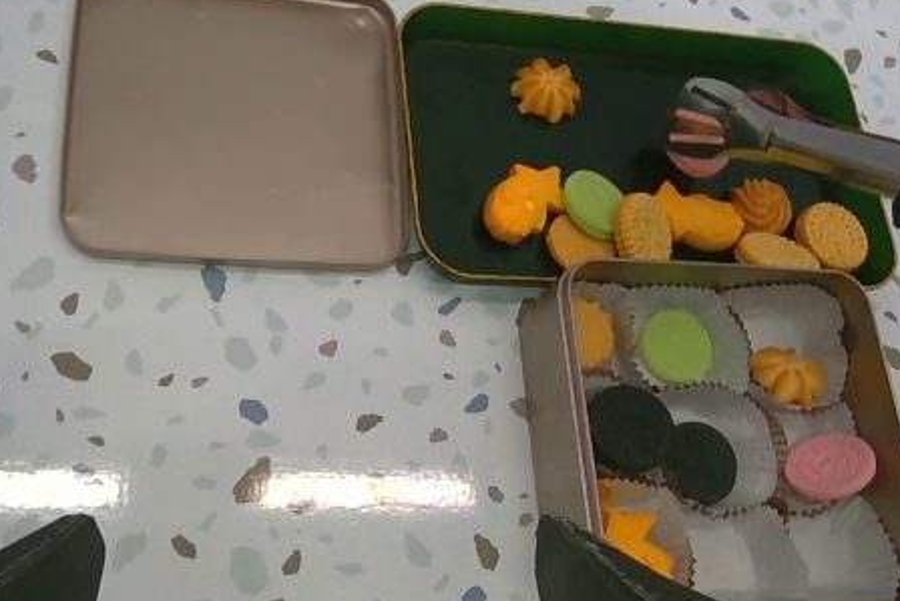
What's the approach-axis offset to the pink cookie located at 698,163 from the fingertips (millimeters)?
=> around 323 millimeters
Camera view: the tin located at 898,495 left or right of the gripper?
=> right
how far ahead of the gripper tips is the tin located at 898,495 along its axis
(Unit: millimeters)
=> around 151 millimeters
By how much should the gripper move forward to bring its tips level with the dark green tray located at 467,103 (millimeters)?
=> around 373 millimeters
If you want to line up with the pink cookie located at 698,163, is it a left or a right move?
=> right
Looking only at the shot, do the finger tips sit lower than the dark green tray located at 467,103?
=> yes
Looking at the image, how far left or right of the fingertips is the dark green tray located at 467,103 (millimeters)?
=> right: 77 millimeters
